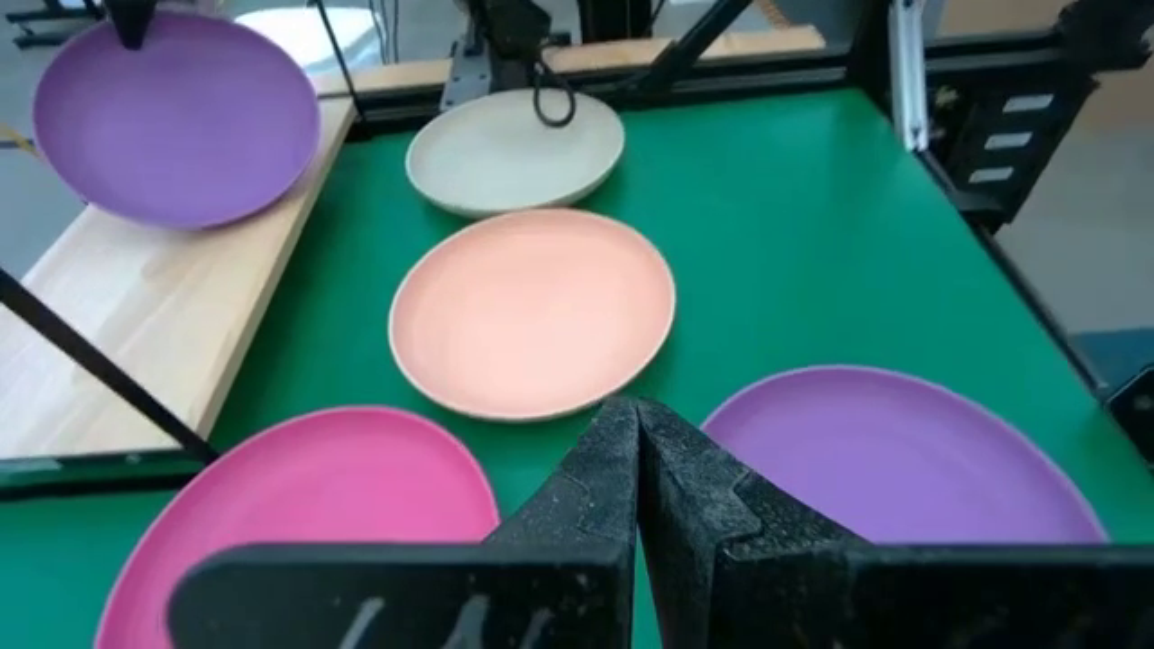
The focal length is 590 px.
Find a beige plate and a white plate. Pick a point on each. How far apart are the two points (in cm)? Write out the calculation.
Beige plate: at (531, 316), depth ≈ 41.8 cm
White plate: at (494, 163), depth ≈ 54.2 cm
Difference across the image ≈ 15.2 cm
Depth difference = 54.2 - 41.8 = 12.4 cm
Straight-line distance = √(difference across the image² + depth difference²) = √(15.2² + 12.4²) = 19.6 cm
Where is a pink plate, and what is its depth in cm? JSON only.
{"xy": [354, 475], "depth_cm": 34.6}
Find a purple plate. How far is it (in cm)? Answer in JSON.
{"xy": [884, 449], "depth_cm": 32.3}
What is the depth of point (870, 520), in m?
0.299
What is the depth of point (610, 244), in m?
0.441
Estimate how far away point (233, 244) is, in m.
0.435
